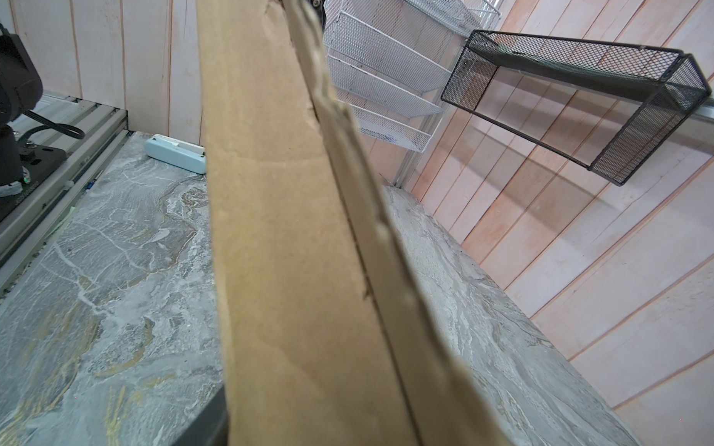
Find which of the spot at pixel <467, 361> and the spot at pixel <67, 331> lies farther from the camera.
A: the spot at pixel <67, 331>
B: the spot at pixel <467, 361>
B
Is the spot at pixel <494, 169> nearer to the camera than the spot at pixel <637, 348>, or the other way round?
A: the spot at pixel <637, 348>
B: the spot at pixel <494, 169>
A
Please determine whether the spot at pixel <517, 139> is closer to the camera than the spot at pixel <50, 300>.
A: No
B: Yes
A
What distance separates the spot at pixel <491, 163> from the camera?
A: 18 inches
B: 25 inches
C: 49 inches
D: 35 inches
B
Give an estimate of the distance between the spot at pixel <50, 300> and the spot at pixel <637, 348>.
A: 55 inches
B: 28 inches
B
